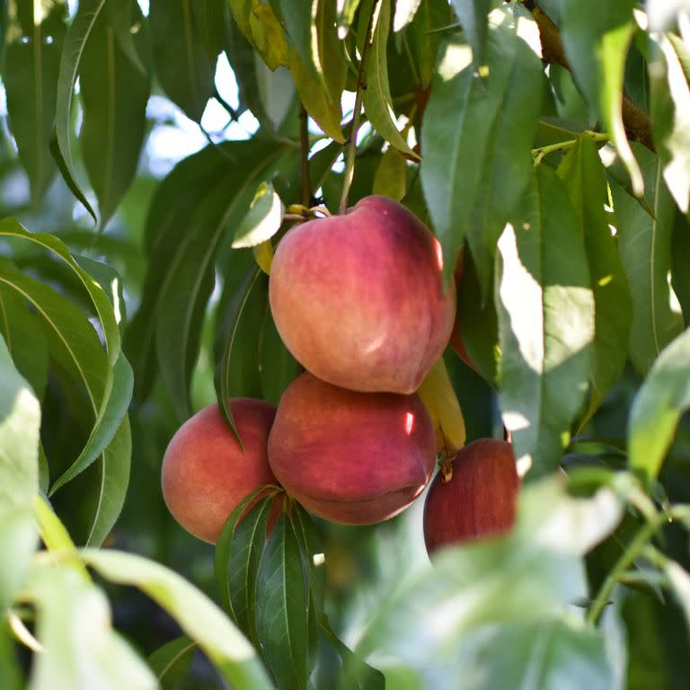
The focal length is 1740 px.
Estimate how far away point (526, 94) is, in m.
0.62
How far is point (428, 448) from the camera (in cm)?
68.5
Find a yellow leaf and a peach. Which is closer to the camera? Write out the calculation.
Yellow leaf: pixel (443, 410), depth ≈ 72.7 cm
Peach: pixel (362, 296), depth ≈ 61.9 cm
Comparison: 61.9 < 72.7
Closer: peach
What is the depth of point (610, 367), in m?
0.64
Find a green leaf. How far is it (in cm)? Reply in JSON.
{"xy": [542, 322], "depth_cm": 60.3}
